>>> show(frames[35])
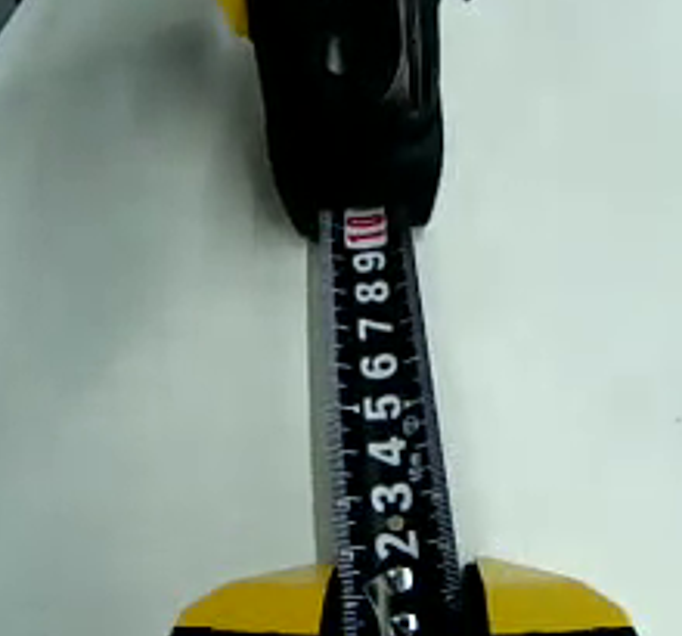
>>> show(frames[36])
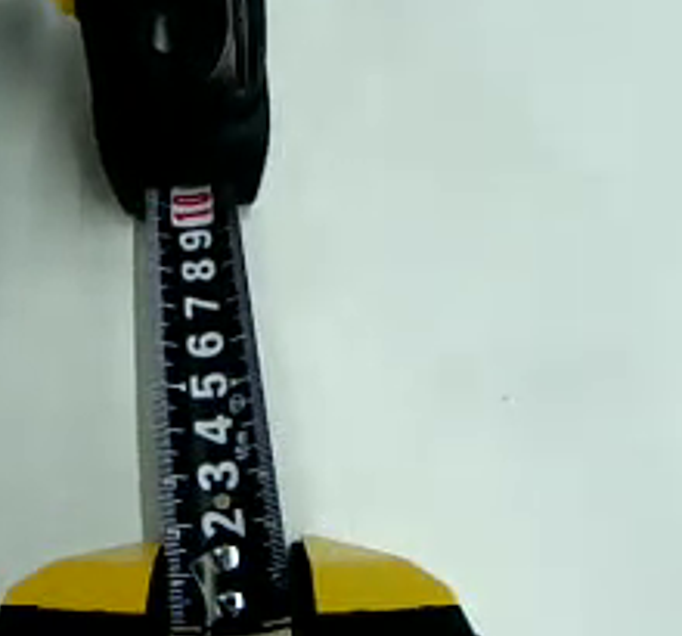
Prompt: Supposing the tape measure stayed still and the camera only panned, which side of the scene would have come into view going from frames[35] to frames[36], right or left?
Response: Right

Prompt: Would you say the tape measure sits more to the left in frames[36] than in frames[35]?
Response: Yes

